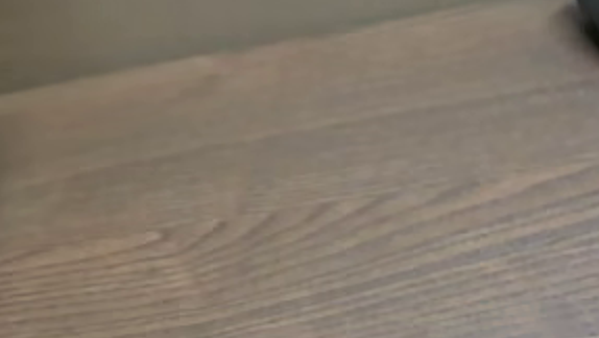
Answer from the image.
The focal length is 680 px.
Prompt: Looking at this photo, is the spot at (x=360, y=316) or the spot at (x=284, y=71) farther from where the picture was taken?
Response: the spot at (x=284, y=71)

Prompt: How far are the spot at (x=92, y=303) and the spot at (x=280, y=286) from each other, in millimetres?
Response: 103 millimeters

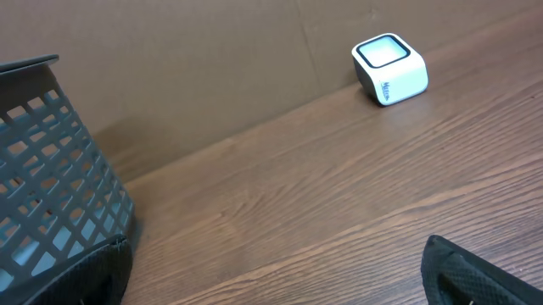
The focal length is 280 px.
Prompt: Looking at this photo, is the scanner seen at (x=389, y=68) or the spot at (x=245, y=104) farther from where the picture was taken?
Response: the spot at (x=245, y=104)

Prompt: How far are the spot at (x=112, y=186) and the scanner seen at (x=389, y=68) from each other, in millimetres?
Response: 471 millimeters

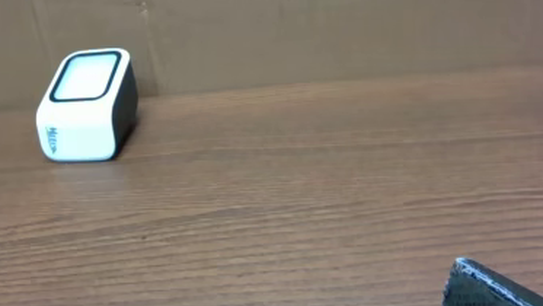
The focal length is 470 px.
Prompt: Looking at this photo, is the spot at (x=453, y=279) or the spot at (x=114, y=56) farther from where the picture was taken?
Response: the spot at (x=114, y=56)

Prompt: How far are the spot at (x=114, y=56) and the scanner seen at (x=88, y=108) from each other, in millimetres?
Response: 84 millimeters

